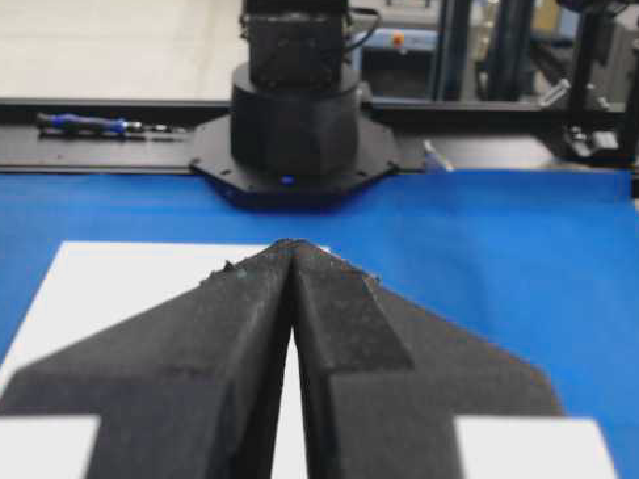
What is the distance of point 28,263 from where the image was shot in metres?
0.666

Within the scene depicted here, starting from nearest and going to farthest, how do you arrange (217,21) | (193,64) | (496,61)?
(496,61) → (193,64) → (217,21)

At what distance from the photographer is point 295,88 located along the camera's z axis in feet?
2.450

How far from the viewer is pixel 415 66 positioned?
287.5 cm

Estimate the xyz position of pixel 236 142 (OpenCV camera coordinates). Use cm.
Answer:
(-7.9, -9.3, 79.5)

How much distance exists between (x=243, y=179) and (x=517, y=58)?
1390 millimetres

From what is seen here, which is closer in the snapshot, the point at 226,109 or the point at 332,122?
the point at 332,122

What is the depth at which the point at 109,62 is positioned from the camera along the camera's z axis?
2.993 meters

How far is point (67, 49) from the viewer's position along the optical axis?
3.099m

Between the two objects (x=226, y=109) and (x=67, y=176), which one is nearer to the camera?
(x=67, y=176)

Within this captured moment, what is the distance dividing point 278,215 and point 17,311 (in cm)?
62.9

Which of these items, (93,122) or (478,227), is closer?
(478,227)

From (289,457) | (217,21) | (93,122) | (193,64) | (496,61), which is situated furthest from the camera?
(217,21)

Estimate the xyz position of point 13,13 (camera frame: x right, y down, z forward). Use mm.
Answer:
(-1295, -957, 3473)

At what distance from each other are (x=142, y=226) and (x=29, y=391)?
0.668 metres

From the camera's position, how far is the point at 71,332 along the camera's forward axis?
0.437 feet

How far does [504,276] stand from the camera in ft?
0.452

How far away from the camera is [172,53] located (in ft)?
10.163

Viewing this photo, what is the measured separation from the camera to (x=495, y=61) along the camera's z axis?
2009 millimetres

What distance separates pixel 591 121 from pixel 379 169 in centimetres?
30.4

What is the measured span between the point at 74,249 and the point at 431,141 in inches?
16.00

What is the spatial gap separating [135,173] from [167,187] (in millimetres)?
42

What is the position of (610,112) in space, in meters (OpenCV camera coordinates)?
(0.329, -0.144, 0.955)
